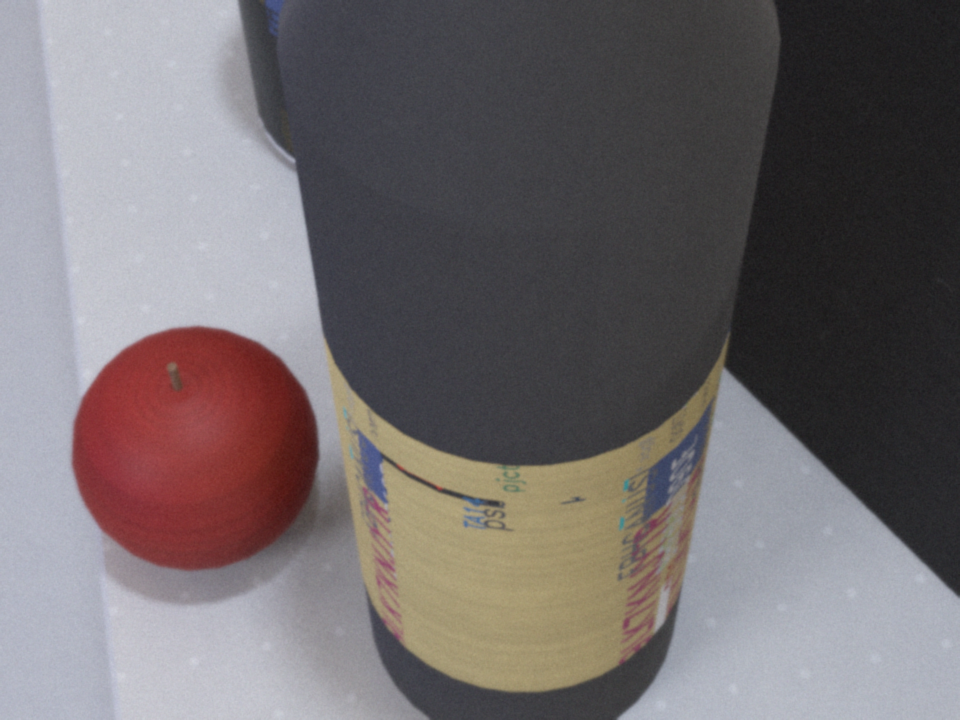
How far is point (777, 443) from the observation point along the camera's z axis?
0.524 metres

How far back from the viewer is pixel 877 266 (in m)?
0.438

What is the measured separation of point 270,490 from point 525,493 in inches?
5.21

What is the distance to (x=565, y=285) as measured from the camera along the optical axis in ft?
0.959

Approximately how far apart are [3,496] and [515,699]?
93.8 centimetres

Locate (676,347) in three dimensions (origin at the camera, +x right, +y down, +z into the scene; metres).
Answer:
(0.037, -0.002, 0.326)

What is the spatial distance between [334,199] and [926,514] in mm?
250

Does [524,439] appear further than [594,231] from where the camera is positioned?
Yes

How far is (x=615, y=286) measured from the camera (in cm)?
29.6

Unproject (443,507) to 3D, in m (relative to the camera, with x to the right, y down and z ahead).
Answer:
(-0.008, 0.031, 0.365)

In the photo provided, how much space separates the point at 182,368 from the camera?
0.467 metres

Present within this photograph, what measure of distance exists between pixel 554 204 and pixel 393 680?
9.36 inches

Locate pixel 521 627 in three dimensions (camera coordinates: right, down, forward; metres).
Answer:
(0.010, 0.063, 0.407)

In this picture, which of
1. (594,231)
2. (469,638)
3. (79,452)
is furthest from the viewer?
(79,452)

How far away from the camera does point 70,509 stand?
1299 mm

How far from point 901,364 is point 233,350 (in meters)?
0.180

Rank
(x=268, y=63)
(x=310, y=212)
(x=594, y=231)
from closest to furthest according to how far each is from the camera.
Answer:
(x=594, y=231)
(x=310, y=212)
(x=268, y=63)

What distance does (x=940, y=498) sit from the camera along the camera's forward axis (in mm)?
474

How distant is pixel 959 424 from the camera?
446 millimetres

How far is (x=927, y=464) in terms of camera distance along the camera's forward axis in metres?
0.470

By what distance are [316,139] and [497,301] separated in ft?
0.135

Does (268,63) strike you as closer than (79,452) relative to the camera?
No

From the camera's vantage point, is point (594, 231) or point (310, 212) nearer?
point (594, 231)
